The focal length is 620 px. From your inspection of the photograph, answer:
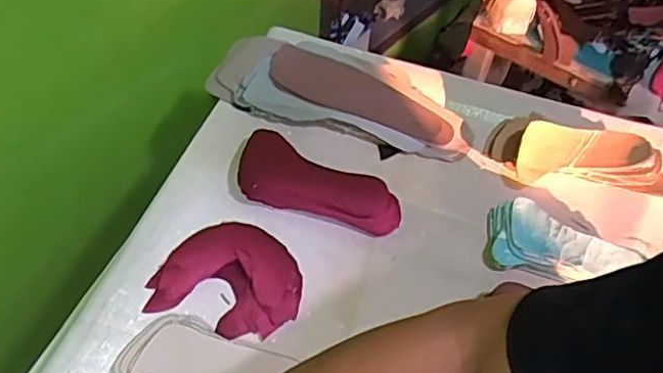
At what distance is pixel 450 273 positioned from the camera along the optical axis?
70.5 cm

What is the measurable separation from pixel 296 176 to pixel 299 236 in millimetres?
71

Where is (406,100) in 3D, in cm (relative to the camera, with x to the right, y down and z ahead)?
(10.2, -11.7, 84.3)

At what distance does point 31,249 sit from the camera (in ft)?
3.588

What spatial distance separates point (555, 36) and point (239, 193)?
2.267ft

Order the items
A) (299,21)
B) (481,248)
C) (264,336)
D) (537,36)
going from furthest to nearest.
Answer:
(299,21) → (537,36) → (481,248) → (264,336)

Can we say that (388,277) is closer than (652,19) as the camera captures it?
Yes

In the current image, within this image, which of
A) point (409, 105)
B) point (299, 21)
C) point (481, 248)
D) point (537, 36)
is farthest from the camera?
point (299, 21)

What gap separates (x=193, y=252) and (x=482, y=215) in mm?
346

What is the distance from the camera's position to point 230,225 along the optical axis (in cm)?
70.4

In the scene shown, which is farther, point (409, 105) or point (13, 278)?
point (13, 278)

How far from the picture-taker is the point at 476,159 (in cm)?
79.9

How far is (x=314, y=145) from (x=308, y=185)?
4.30 inches

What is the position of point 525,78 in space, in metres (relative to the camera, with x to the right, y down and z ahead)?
(0.437, -0.244, 1.403)

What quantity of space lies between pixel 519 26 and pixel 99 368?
899 millimetres

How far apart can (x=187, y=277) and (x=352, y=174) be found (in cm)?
22.2

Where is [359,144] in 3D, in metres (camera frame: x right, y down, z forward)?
(0.036, -0.055, 0.809)

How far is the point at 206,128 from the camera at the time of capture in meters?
0.811

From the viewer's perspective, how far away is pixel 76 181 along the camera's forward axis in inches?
43.31

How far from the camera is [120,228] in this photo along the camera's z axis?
123.0 cm

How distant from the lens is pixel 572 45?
1084 mm

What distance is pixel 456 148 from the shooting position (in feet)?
2.643

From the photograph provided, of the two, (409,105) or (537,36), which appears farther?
(537,36)
